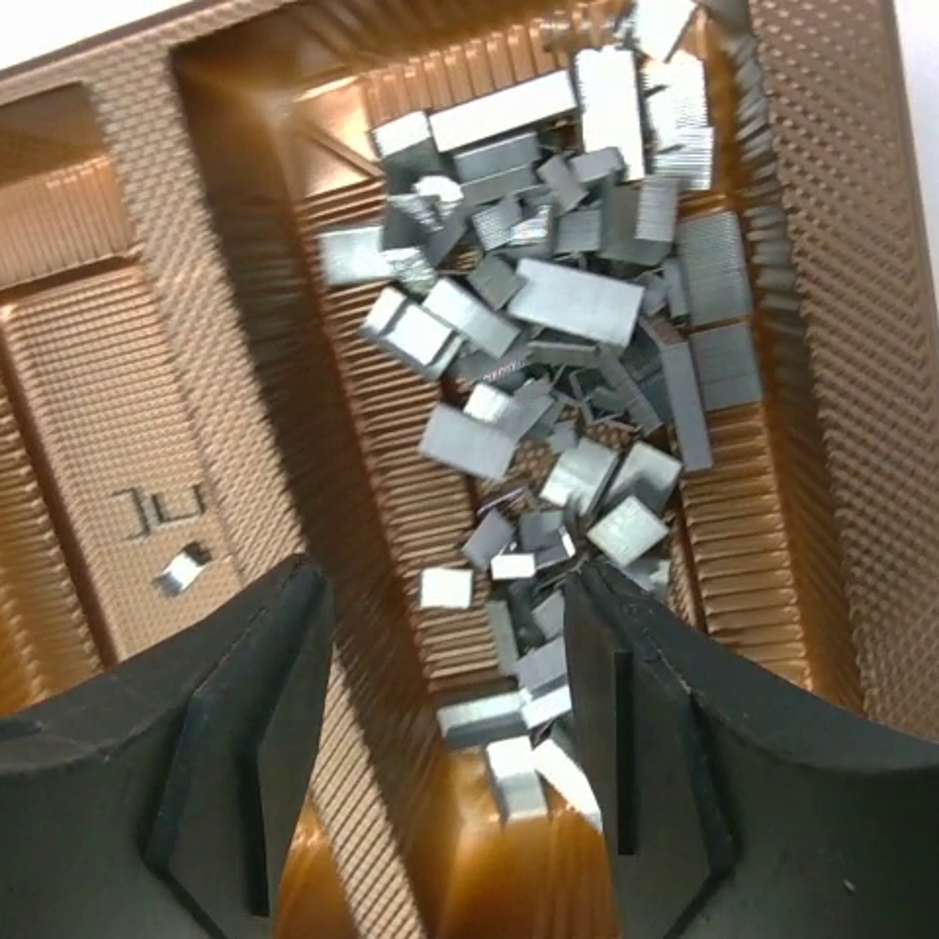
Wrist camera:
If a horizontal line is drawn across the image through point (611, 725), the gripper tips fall above it.
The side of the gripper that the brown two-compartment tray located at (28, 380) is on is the left.
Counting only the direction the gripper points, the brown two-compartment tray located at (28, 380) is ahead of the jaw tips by 7 centimeters.
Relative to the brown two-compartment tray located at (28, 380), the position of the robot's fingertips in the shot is lower.
